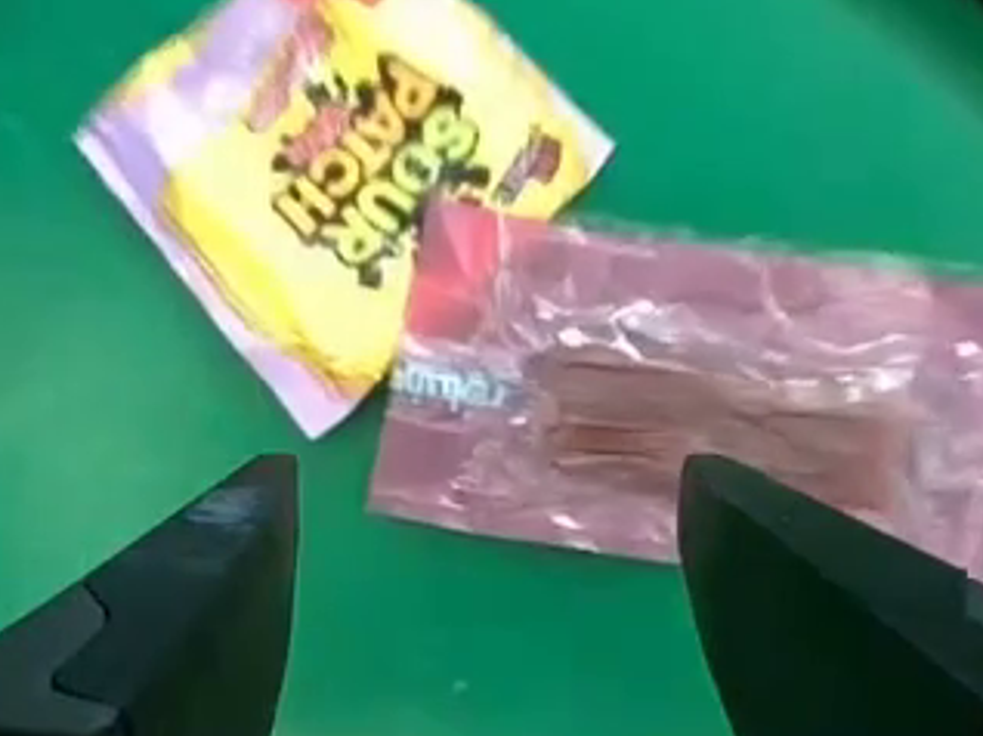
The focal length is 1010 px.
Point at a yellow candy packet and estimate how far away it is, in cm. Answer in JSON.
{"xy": [344, 100], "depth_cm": 19.1}
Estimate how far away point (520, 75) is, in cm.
19.1
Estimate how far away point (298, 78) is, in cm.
19.1
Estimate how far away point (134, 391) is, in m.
0.197
